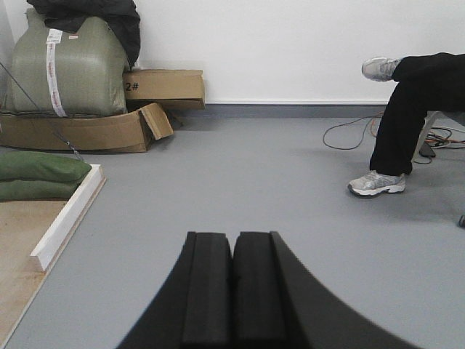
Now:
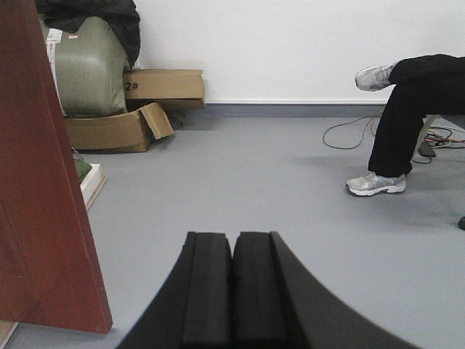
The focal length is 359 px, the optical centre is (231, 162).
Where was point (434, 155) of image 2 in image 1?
[434, 155]
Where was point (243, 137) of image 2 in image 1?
[243, 138]
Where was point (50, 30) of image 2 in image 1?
[50, 30]
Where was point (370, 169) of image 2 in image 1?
[371, 168]
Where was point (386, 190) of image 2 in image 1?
[388, 190]
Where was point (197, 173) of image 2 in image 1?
[197, 173]
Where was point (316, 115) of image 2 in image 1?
[316, 116]
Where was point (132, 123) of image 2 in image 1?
[132, 124]
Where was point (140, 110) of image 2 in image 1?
[140, 110]
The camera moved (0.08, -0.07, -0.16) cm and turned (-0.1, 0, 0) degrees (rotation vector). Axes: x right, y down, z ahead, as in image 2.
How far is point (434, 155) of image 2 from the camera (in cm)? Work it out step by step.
Same point in image 1: (434, 155)
Lens distortion: small
Corrected for the turn = (434, 155) rotated by (0.1, 0, 0) degrees = (434, 154)
Shift in y = 154 − 155 = -1 px, too small to triangulate
Depth by eye ≈ 211.3 cm
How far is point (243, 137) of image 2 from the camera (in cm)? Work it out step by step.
Same point in image 1: (243, 138)
Lens distortion: small
Corrected for the turn = (243, 138) rotated by (0.1, 0, 0) degrees = (243, 137)
Shift in x = 243 − 243 = 0 px, too small to triangulate
Depth by eye ≈ 235.2 cm
